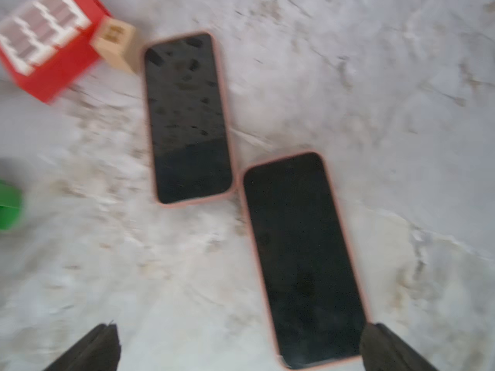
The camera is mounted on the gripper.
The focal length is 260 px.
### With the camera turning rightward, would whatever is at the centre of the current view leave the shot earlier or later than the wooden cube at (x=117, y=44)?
later

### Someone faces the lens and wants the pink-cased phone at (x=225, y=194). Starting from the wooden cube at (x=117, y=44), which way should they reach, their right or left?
left

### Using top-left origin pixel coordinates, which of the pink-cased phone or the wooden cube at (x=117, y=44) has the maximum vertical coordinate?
the pink-cased phone

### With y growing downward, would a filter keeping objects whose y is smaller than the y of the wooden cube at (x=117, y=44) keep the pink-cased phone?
no

